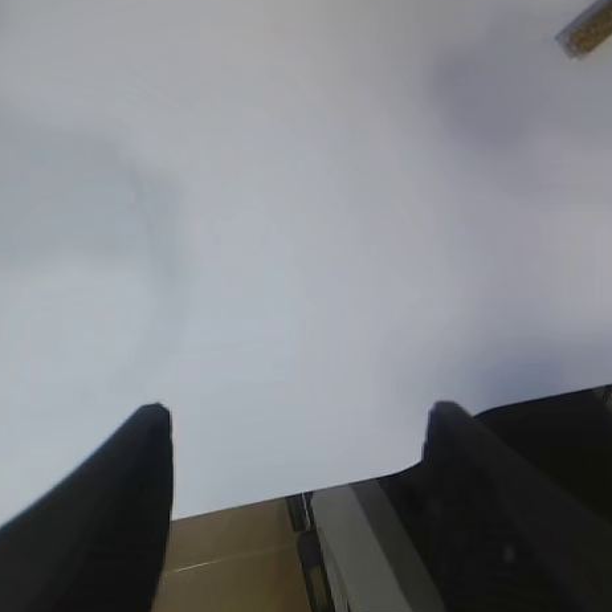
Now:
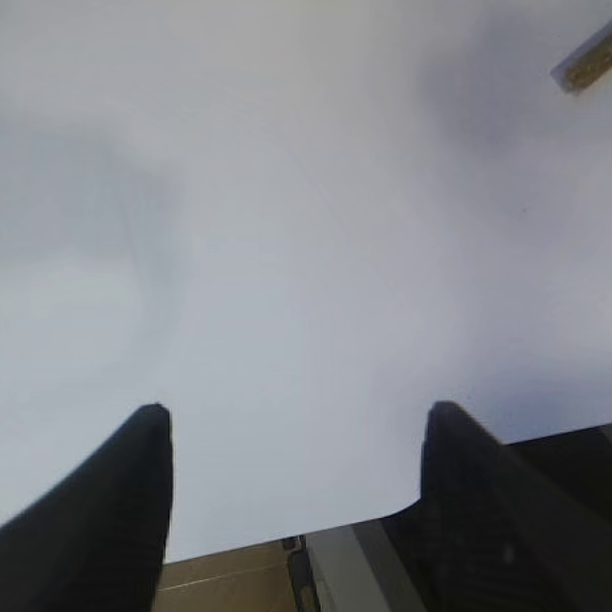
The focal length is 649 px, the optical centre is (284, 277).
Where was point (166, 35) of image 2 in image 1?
[173, 1]
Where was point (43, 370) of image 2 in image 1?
[56, 333]
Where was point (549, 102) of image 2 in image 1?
[553, 67]
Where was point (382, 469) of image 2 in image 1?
[388, 430]
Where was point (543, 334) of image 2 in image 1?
[547, 297]
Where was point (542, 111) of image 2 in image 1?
[546, 76]
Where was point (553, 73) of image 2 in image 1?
[557, 38]
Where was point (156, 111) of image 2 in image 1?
[165, 77]
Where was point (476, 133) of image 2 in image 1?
[480, 97]
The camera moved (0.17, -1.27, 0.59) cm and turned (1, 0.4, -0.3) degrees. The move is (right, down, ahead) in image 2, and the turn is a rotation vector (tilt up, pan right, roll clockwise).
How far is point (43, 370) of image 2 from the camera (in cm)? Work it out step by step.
In image 1: (56, 333)
Lens distortion: small
Corrected for the turn = (56, 333) rotated by (-1, -0.4, 0.3) degrees = (50, 343)
Shift in y = 343 - 370 = -27 px
Pixels from centre = 343 - 277 = 66 px
Depth = (focal length * move down - pixels from centre * move ahead) / shift = (649 * (-1.27) - 66 * 0.59) / (-27) = (-824.23 - 38.94) / (-27) = -863.17 / (-27) = 32.0 cm
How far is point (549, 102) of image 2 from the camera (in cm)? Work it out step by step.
In image 1: (553, 67)
Lens distortion: small
Corrected for the turn = (553, 67) rotated by (-1, -0.4, 0.3) degrees = (547, 81)
Shift in y = 81 - 102 = -21 px
Pixels from centre = 81 - 277 = -196 px
Depth = (focal length * move down - pixels from centre * move ahead) / shift = (649 * (-1.27) - (-196) * 0.59) / (-21) = (-824.23 - (-115.64)) / (-21) = -708.59 / (-21) = 33.7 cm
